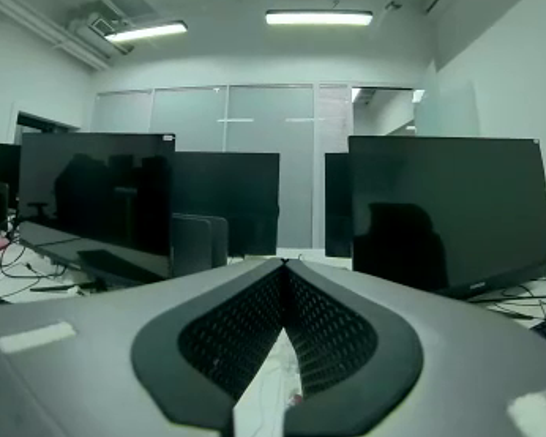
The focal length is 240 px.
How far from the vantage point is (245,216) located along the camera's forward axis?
2.783ft

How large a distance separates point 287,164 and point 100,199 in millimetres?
2510

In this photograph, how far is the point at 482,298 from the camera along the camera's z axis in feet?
1.83

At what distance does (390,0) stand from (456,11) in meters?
0.97

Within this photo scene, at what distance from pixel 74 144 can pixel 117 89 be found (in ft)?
11.86

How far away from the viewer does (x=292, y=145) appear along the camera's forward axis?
9.261 feet

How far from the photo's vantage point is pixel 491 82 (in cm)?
145.7

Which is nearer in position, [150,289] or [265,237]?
[150,289]

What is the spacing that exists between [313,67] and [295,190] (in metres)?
1.61

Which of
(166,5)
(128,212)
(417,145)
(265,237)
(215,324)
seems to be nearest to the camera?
(215,324)

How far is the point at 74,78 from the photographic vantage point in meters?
2.76

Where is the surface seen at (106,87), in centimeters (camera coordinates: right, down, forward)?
(-274.7, -190.8, 303.2)

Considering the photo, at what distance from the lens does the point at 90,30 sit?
2210 mm

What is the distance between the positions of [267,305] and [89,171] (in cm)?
61.3

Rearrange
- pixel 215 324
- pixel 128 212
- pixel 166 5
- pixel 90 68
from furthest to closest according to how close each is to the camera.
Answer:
pixel 90 68 → pixel 166 5 → pixel 128 212 → pixel 215 324

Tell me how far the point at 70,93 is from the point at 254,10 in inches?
124.70

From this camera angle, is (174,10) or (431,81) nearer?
(431,81)

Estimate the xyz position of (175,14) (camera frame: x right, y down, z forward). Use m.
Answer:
(-1.570, -2.949, 2.624)

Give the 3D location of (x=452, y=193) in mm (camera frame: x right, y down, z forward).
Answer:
(400, -35, 461)

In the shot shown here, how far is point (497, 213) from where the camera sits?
45.9 cm

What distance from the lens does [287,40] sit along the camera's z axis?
2.54 meters

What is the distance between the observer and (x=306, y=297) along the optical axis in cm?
10.0
